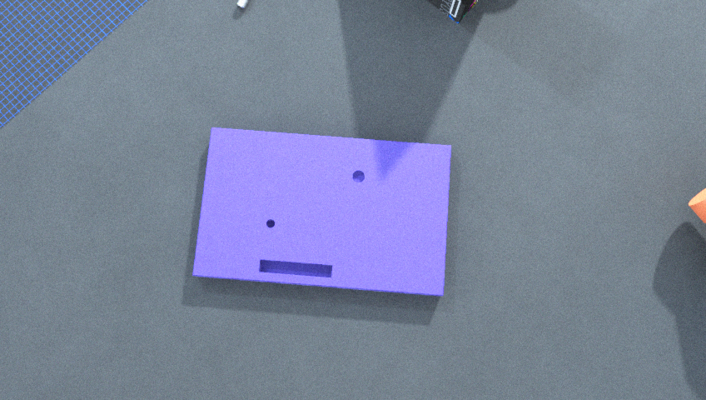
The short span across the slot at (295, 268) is 7 millimetres.
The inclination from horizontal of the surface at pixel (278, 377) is 0°.
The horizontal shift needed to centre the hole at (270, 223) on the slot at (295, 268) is 31 millimetres.
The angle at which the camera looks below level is 80°.
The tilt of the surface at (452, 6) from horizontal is 90°.
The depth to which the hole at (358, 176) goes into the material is 3 millimetres.
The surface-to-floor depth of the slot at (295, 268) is 7 millimetres.
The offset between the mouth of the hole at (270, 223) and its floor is 6 millimetres.
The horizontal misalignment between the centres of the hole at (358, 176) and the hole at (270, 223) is 60 millimetres.
